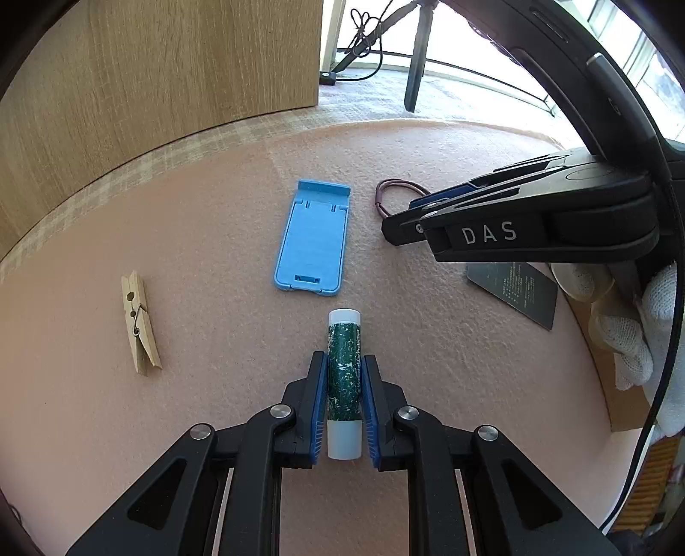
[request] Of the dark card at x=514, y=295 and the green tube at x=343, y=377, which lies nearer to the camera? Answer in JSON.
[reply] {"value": "green tube"}
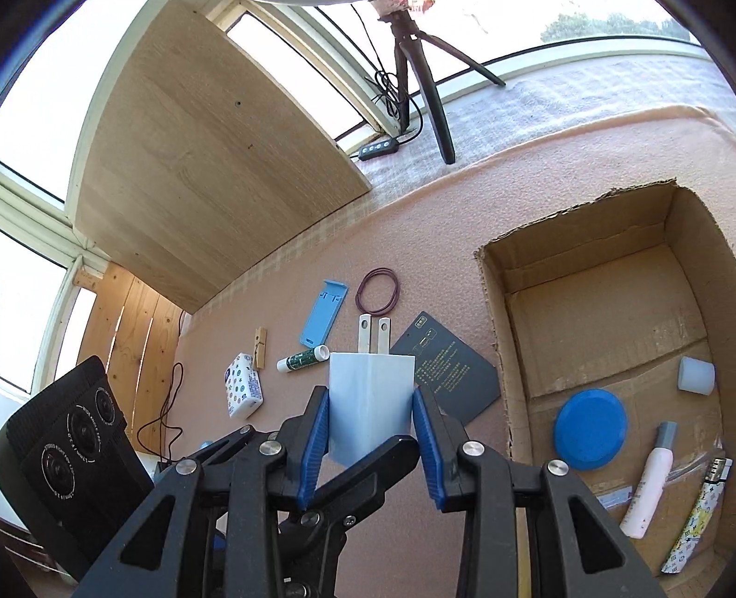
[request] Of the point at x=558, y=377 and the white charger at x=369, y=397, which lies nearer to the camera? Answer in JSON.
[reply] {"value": "white charger at x=369, y=397"}
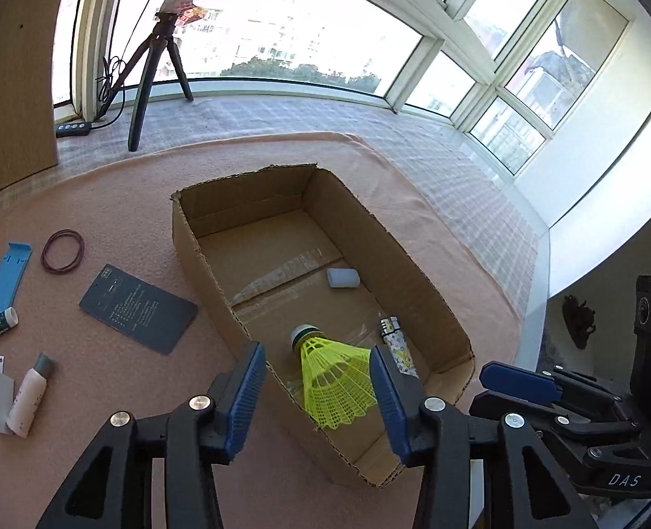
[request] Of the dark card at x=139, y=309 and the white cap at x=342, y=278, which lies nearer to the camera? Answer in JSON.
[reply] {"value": "dark card"}
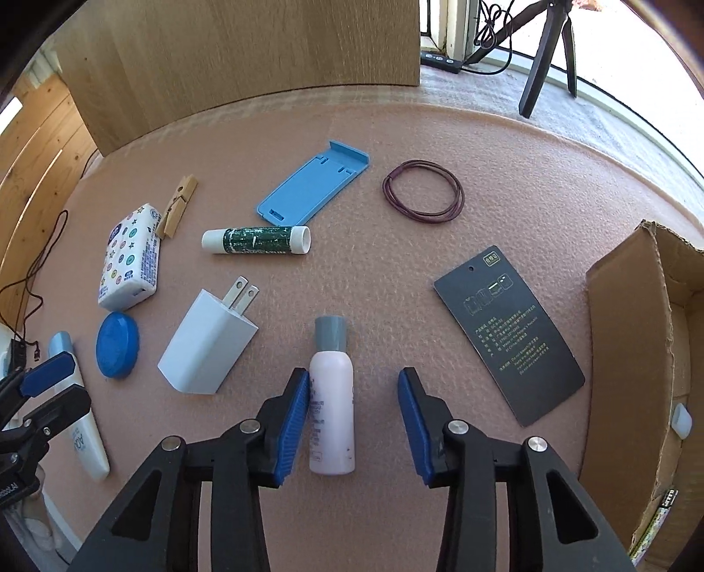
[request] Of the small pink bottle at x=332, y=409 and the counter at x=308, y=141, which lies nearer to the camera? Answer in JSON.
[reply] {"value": "small pink bottle"}
